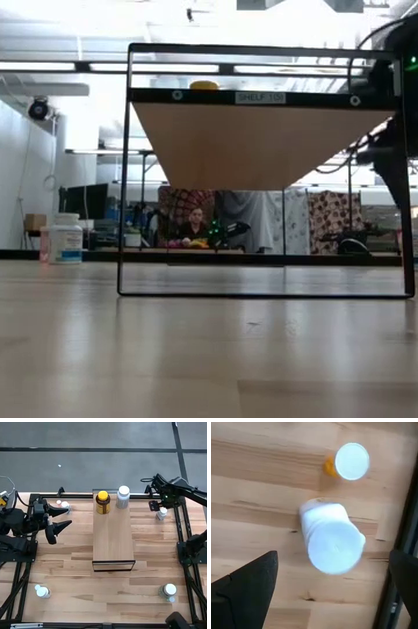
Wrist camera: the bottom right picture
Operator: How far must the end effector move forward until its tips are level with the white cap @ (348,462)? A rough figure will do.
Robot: around 0.05 m
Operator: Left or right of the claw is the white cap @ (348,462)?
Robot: right
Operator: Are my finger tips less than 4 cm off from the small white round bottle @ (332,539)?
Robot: yes
